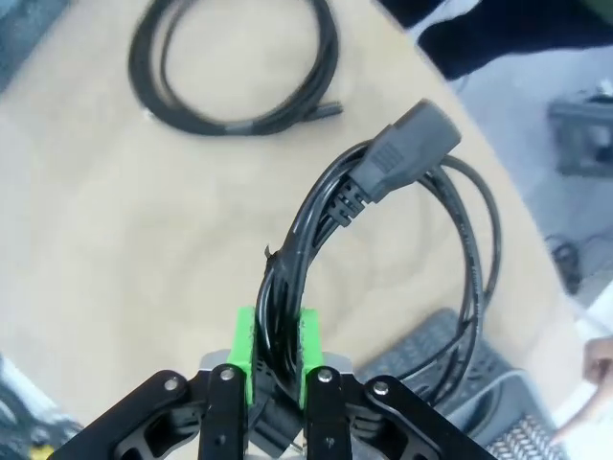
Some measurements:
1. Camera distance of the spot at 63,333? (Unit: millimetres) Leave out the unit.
317
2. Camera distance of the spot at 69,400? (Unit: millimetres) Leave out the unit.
347
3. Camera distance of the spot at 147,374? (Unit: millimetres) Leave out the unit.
337
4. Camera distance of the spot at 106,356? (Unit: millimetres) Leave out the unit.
328
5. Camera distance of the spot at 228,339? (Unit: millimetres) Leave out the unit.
328
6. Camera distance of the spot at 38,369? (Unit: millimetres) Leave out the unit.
331
